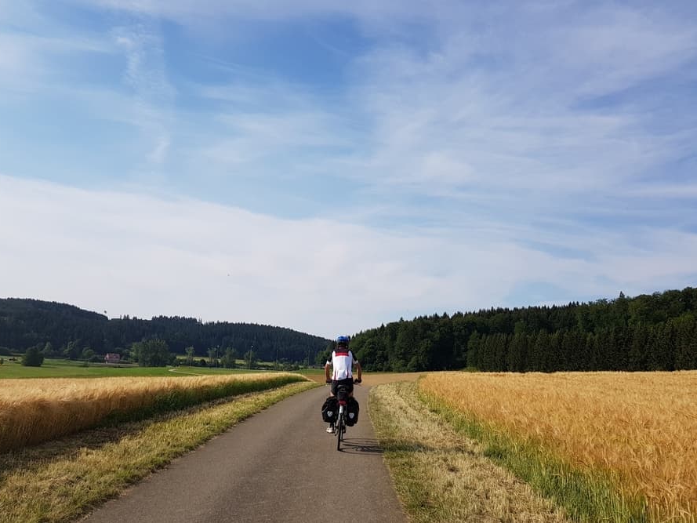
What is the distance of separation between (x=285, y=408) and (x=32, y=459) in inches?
554

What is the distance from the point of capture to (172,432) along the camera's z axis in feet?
46.5

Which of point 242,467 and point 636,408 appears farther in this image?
point 636,408

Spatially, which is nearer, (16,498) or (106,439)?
(16,498)

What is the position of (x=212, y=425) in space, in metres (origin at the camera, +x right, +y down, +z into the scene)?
(-4.18, 5.04, 15.95)

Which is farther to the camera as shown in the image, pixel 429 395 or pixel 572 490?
pixel 429 395

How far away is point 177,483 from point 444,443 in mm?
6882

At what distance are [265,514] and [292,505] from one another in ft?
1.96

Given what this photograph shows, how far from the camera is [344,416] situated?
516 inches

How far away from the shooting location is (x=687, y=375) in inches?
2045

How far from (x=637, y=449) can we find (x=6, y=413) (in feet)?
41.5

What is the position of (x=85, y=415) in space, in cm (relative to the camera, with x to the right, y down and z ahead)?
(-743, 438, 1467)

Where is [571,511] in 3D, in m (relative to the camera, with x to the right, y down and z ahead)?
(3.15, 3.54, 7.40)

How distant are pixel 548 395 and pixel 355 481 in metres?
13.8

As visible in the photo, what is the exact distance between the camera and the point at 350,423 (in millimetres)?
13544

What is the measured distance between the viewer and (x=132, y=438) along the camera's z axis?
43.3 ft

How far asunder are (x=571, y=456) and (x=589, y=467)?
76 centimetres

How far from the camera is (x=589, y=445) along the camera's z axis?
970cm

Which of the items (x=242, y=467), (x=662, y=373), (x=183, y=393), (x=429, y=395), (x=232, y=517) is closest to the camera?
(x=232, y=517)

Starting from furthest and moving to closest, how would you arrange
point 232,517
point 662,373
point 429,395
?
point 662,373 → point 429,395 → point 232,517

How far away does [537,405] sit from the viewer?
16.0 meters

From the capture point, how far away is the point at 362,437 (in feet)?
48.1

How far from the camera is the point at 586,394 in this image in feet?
73.5
